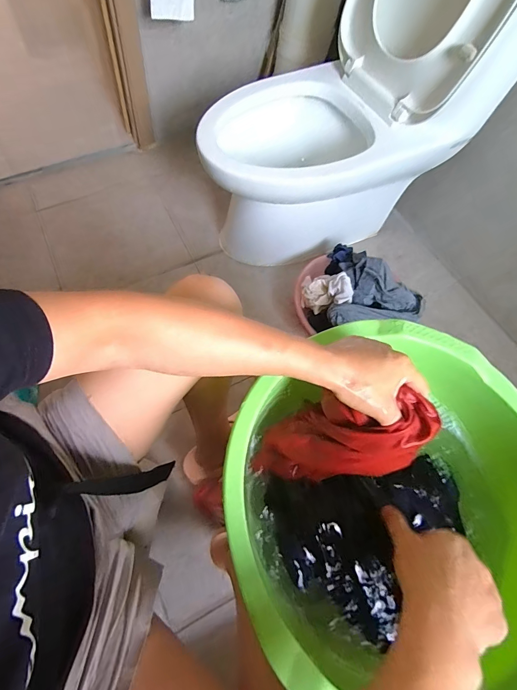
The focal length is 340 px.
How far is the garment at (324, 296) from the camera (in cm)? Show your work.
Endpoints: (301, 297), (353, 289)
True size ~ 13.4 cm
Apparent size = sqrt((353 - 301)**2 + (297 - 289)**2) = 53 px
Distance from the camera = focal length * true size / apparent size = 340 * 13.4 / 53 = 86.0 cm
